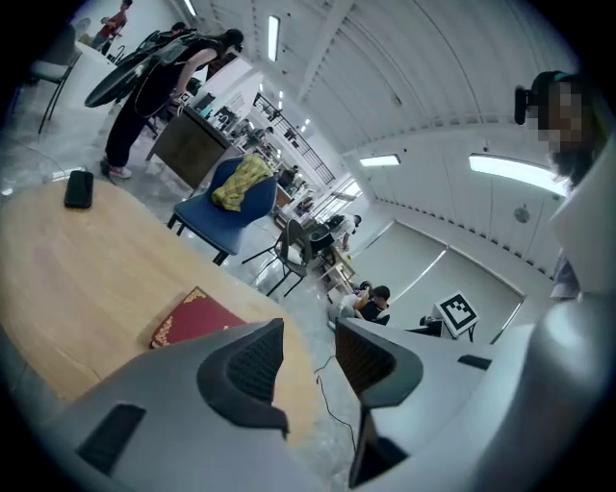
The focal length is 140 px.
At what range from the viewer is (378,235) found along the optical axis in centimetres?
360.7

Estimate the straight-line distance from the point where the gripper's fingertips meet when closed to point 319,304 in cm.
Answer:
220.7

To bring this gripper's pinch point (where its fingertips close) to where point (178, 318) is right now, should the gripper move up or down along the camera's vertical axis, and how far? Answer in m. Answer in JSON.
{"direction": "down", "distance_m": 0.079}

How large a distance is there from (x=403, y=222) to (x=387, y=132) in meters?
2.036

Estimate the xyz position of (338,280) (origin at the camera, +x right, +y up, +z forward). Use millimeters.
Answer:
(706, -657, 3085)

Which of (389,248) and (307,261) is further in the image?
(389,248)

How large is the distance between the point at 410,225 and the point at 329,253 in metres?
2.013

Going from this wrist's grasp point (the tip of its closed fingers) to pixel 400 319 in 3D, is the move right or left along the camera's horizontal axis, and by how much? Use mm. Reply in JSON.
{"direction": "right", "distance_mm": 1656}

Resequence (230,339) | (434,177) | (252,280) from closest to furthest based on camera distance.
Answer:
1. (230,339)
2. (252,280)
3. (434,177)

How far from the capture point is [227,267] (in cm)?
115.7

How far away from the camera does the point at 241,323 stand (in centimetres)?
32.9

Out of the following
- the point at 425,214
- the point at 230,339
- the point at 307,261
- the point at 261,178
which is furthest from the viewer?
the point at 425,214

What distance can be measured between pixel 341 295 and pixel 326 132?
3966 mm

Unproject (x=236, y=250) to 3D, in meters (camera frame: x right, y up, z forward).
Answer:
(-0.355, -0.002, 0.704)

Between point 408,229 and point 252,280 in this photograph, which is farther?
point 408,229

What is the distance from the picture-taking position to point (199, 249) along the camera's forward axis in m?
1.037

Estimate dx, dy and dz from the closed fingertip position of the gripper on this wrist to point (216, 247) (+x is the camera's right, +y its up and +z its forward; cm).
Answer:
(-43.3, 6.6, 51.8)

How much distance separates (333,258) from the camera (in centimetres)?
325.3

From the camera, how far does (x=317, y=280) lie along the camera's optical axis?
117.20 inches

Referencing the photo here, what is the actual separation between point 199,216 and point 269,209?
0.440 metres

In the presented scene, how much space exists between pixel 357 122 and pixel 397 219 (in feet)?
7.922

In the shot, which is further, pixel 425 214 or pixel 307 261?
pixel 425 214

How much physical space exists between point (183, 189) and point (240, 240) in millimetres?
1271

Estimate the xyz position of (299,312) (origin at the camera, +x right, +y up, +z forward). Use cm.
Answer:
(-6.7, -71.0, 156.5)

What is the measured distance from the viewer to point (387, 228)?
351.5 centimetres

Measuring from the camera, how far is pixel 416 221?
284.6 cm

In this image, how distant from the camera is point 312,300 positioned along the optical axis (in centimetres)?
206.8
